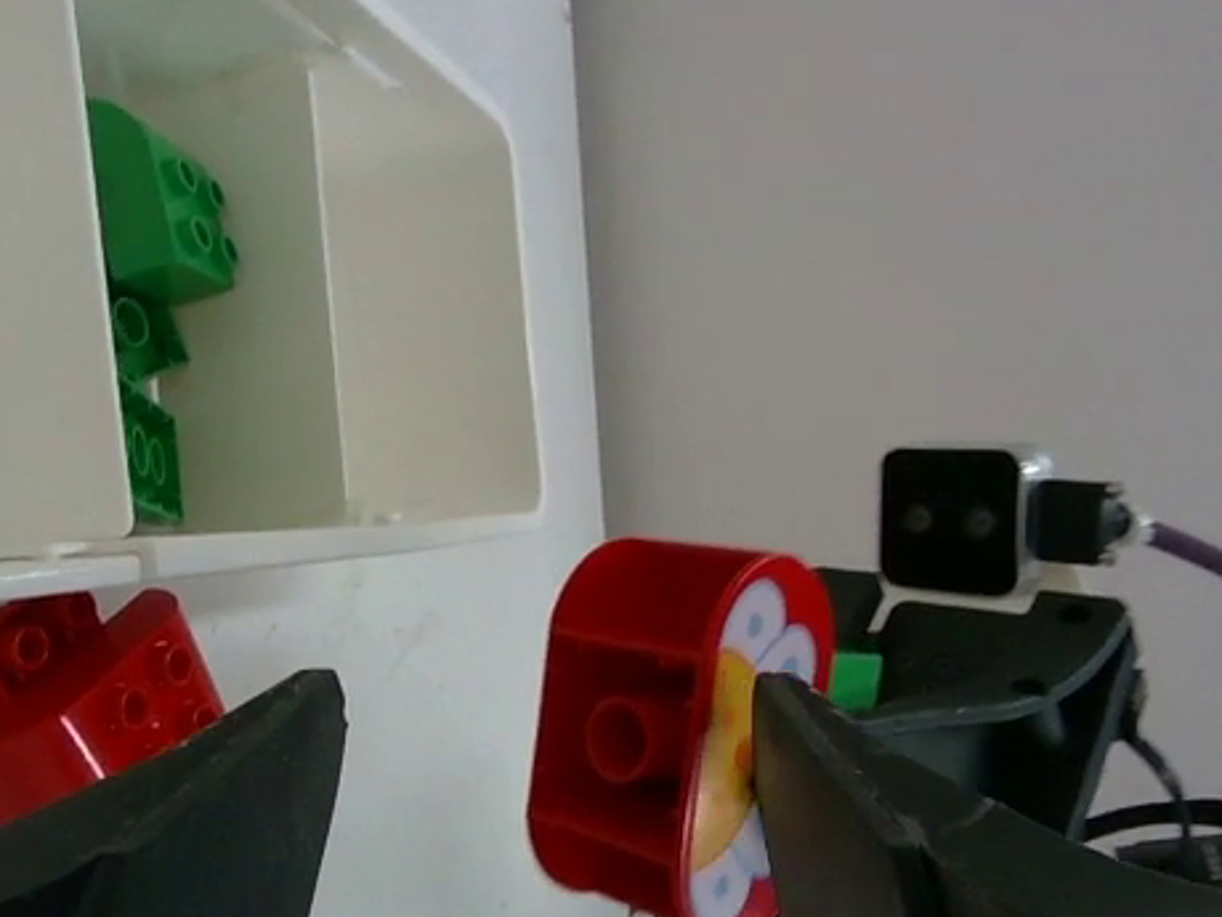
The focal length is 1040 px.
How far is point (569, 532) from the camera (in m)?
0.68
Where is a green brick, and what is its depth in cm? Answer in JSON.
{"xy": [150, 344], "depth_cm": 29.1}
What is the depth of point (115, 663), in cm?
21.9
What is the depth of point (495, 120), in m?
0.34
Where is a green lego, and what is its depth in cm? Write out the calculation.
Location: (174, 251)
Endpoints: (154, 131), (178, 302)
Apparent size = √((178 - 154)² + (302 - 131)²) = 173 px
Physical size ≈ 4.3 cm
Depth = focal length × physical size / apparent size = 1040 × 4.3 / 173 = 25.8 cm
